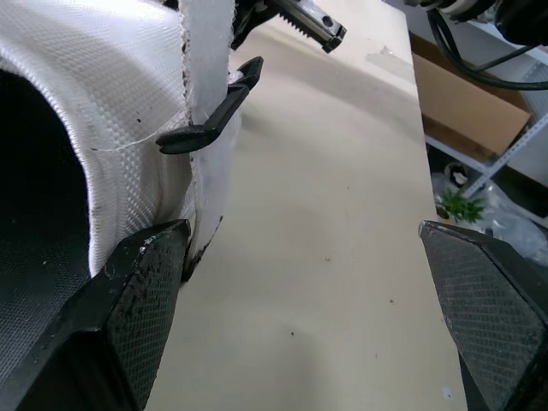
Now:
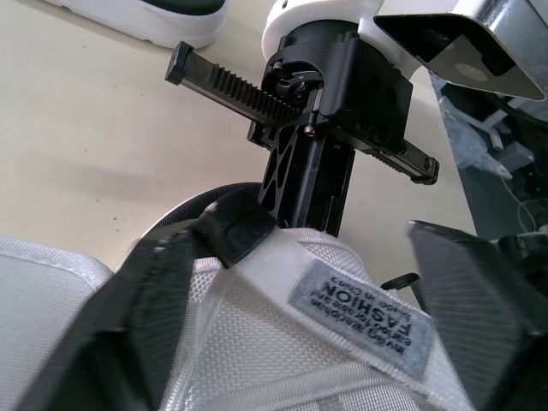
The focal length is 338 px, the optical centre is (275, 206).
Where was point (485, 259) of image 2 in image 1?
on the gripper
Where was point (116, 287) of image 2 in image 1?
on the gripper
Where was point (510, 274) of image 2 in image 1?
on the gripper
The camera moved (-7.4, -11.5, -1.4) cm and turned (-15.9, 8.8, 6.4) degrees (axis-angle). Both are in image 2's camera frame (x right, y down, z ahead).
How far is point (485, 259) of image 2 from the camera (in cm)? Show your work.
Match in image 1: it moves with the camera, so can't triangulate
Depth ≈ 6.9 cm
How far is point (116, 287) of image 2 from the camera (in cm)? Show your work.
Match in image 1: it moves with the camera, so can't triangulate
Depth ≈ 6.5 cm
